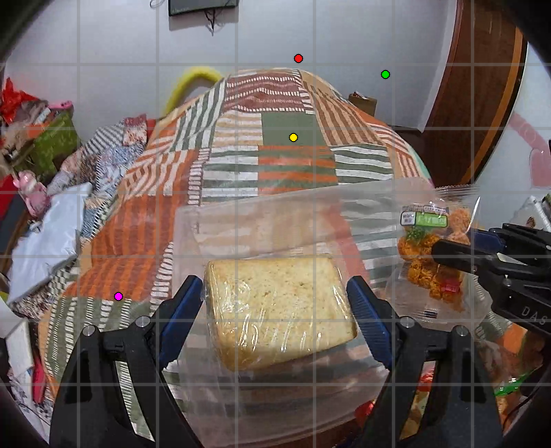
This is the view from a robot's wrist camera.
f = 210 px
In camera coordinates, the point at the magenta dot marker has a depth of 16.0 cm.
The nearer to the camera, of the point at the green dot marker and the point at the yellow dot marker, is the point at the yellow dot marker.
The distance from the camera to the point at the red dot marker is 109.8 cm.
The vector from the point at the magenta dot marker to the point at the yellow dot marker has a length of 34.6 cm.
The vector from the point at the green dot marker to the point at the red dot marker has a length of 78.1 cm.
